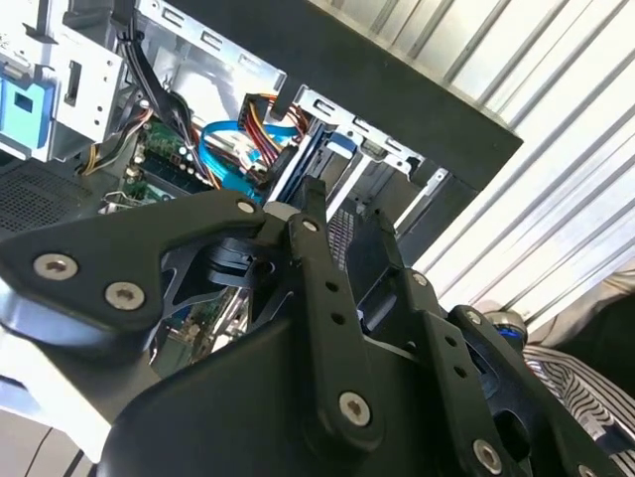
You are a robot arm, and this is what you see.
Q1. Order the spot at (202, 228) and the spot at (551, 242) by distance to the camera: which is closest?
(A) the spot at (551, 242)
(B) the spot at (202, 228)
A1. (B)

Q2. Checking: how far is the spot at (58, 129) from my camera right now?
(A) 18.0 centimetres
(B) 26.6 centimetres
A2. (B)

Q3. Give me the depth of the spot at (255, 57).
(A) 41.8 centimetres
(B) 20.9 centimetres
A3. (B)

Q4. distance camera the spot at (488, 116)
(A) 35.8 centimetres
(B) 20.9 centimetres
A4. (B)

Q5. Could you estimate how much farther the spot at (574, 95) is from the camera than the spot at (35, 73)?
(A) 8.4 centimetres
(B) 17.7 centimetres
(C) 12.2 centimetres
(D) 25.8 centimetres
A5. (C)

